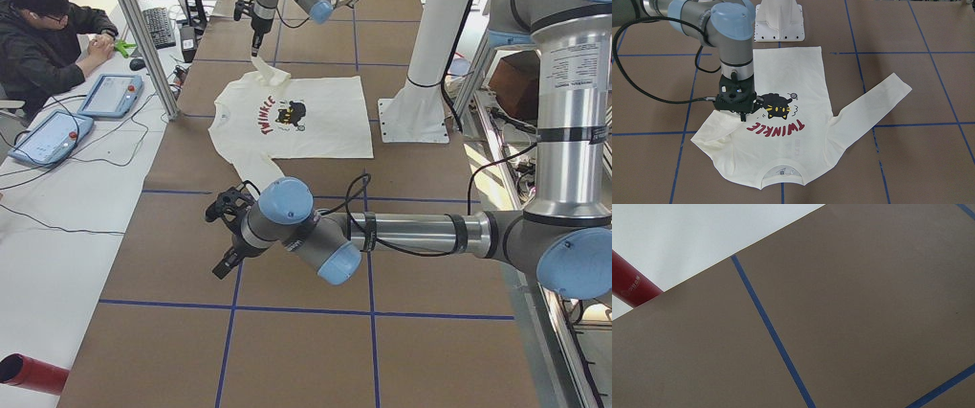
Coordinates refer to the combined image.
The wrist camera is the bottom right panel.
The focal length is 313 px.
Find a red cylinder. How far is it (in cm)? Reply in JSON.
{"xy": [629, 282], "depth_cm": 57.9}
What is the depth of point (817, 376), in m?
0.464
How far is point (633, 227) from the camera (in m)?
0.829
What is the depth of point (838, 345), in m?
0.481
